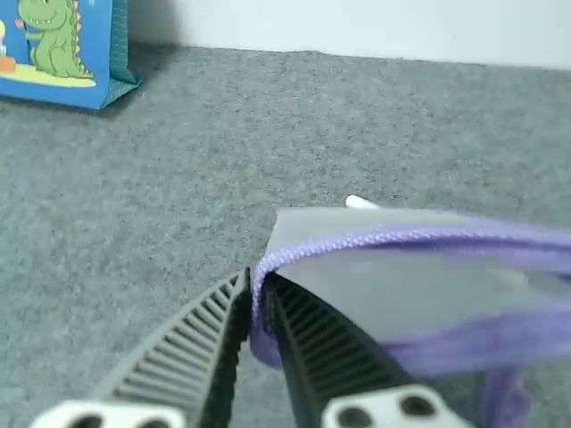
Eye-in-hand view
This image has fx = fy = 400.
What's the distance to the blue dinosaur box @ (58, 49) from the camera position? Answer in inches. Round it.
~16 inches.

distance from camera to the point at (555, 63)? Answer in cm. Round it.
~44 centimetres.

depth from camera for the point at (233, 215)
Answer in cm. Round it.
~33 centimetres.

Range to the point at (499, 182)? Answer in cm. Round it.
~34 centimetres.

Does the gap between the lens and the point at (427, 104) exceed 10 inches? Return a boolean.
True

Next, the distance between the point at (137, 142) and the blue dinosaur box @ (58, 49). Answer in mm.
~123 millimetres.

